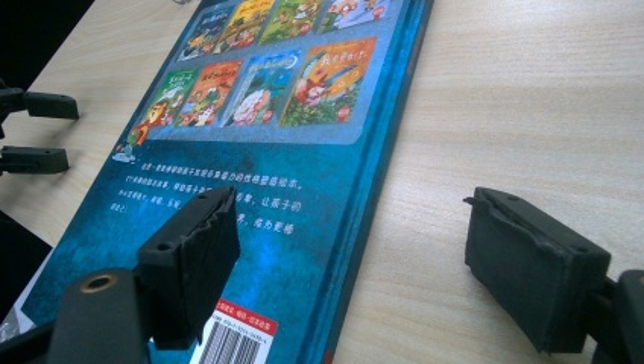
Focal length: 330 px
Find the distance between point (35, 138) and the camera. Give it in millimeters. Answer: Roughly 378 millimeters.
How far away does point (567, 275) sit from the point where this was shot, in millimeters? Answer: Roughly 60 millimeters.
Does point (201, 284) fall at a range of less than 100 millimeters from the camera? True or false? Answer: True.
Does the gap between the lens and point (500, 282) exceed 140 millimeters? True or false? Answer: False.
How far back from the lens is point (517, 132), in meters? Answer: Roughly 0.126 meters.
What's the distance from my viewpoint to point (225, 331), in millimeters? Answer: Roughly 144 millimeters.
